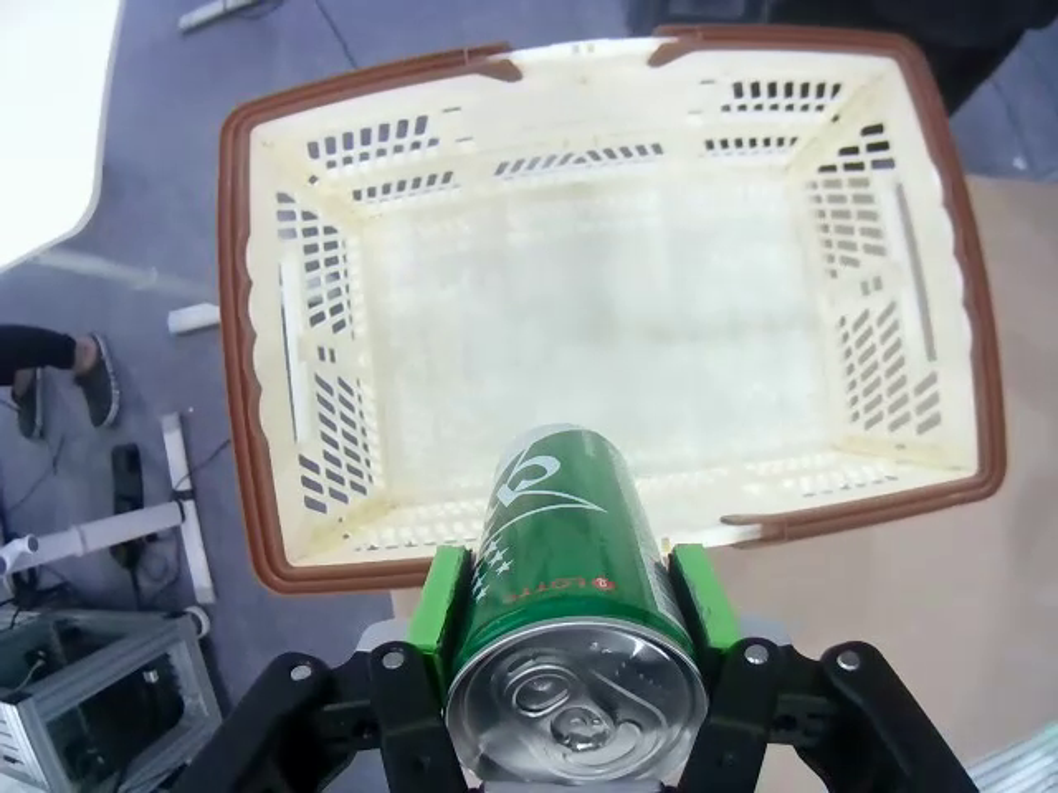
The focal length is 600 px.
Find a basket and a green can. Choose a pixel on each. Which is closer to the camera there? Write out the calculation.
Basket: at (688, 243), depth ≈ 44.4 cm
Green can: at (574, 678), depth ≈ 9.8 cm
Comparison: 9.8 < 44.4
Closer to the camera: green can
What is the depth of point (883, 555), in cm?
43.7
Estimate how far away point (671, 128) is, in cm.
35.2
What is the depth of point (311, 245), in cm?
36.4
